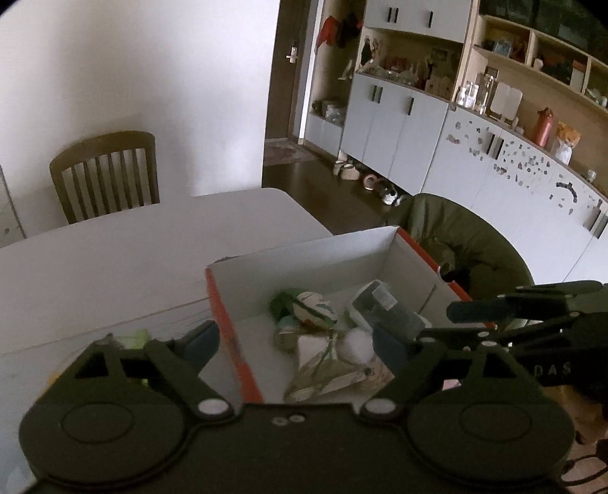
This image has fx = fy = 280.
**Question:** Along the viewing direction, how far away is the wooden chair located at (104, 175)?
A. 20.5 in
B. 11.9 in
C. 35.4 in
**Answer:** C. 35.4 in

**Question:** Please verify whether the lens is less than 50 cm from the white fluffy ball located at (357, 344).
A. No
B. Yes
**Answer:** B. Yes

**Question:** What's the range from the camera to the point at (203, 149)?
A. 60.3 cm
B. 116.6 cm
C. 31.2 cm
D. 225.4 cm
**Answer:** B. 116.6 cm

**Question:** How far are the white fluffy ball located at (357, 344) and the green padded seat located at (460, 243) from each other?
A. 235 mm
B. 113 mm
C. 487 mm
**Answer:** C. 487 mm

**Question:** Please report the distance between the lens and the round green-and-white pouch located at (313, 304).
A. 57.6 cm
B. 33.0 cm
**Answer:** B. 33.0 cm

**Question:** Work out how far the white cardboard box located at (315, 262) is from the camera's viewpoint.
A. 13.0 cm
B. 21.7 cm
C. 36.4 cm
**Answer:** C. 36.4 cm

